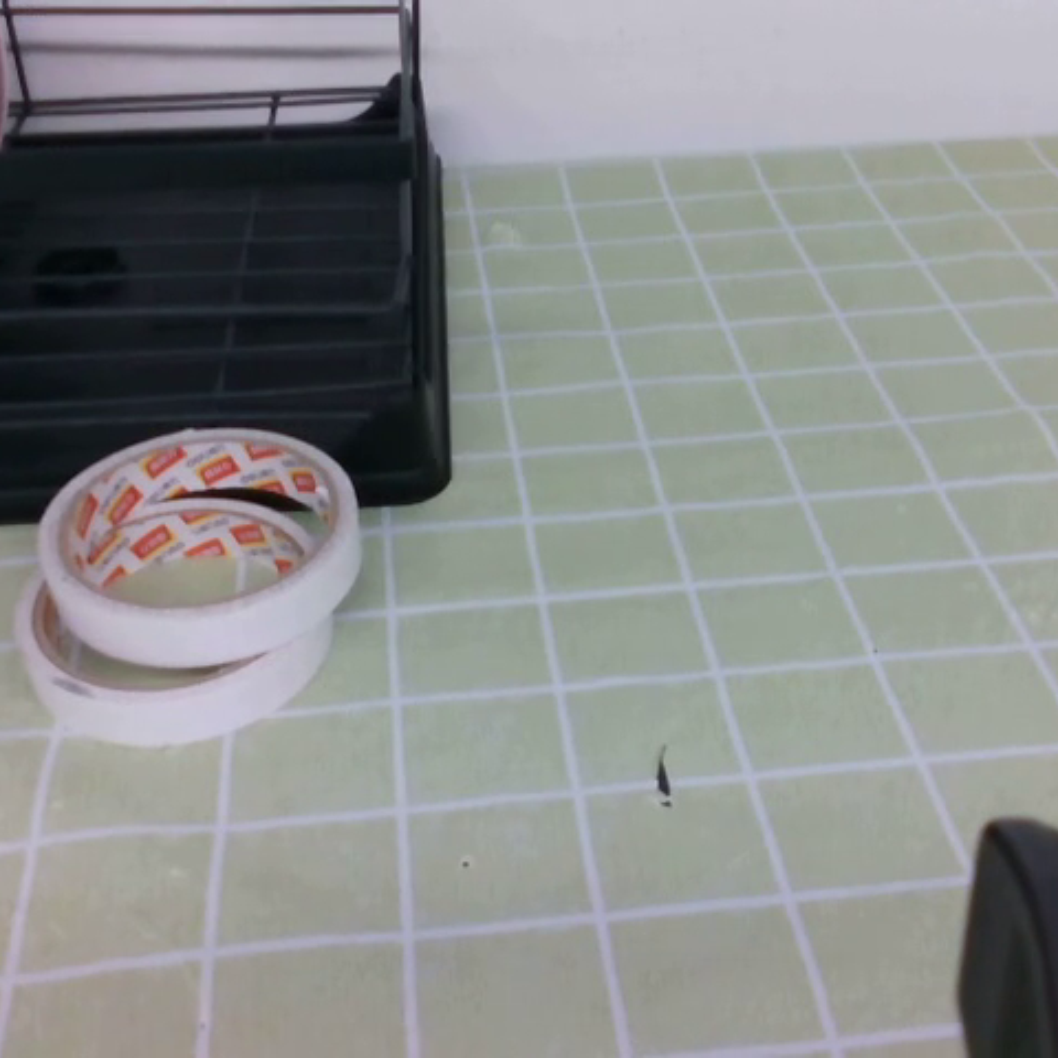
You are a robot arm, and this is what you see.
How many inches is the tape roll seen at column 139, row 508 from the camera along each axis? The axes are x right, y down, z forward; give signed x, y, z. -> (-5.0, -0.6, 17.0)
